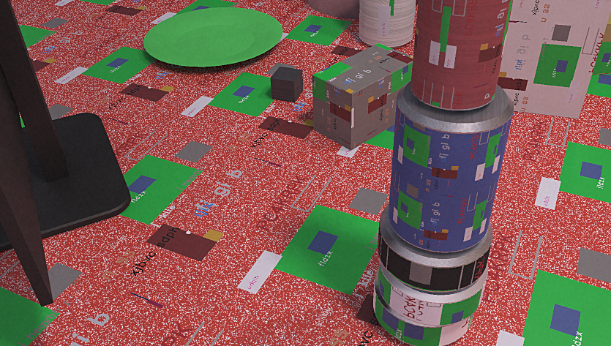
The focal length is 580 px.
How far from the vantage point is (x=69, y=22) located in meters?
1.03

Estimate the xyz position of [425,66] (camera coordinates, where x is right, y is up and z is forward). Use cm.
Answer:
(7.2, 6.4, 35.0)

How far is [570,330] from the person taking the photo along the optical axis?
0.49 m

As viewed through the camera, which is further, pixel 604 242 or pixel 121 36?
pixel 121 36

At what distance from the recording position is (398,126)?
1.257ft

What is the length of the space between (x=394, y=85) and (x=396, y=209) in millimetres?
315

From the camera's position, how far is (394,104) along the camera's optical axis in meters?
0.72

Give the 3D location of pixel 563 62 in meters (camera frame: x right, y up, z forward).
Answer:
(0.309, 0.132, 0.700)

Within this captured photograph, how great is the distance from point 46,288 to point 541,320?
15.45 inches

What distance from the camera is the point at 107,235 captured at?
0.60m

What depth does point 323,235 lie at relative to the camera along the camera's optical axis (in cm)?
58.7

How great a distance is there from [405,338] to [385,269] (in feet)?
0.21

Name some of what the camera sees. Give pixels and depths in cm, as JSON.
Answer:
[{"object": "can", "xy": [445, 171], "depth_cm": 37.0}, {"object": "box", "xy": [359, 94], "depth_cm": 66.2}, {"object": "plate", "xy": [213, 36], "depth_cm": 95.7}, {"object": "cube", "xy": [287, 84], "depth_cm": 77.8}]

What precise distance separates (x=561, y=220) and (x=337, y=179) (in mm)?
236

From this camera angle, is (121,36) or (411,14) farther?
(121,36)

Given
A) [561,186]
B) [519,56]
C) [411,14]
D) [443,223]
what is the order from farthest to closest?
1. [411,14]
2. [519,56]
3. [561,186]
4. [443,223]

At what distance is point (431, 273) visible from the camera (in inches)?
16.50

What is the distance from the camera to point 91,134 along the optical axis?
0.73 metres
